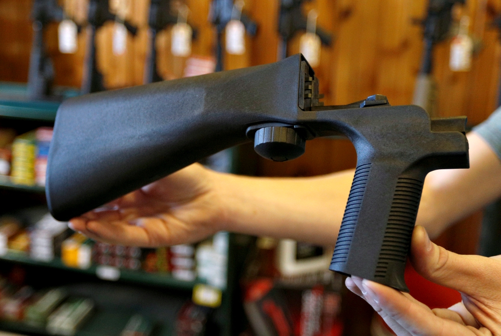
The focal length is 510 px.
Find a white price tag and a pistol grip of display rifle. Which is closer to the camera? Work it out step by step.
White price tag: pixel (461, 53), depth ≈ 95.2 cm
Pistol grip of display rifle: pixel (388, 211), depth ≈ 41.6 cm
Comparison: 41.6 < 95.2
Closer to the camera: pistol grip of display rifle
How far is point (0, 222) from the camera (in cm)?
113.7
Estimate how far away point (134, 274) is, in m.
1.054
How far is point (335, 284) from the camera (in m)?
1.011
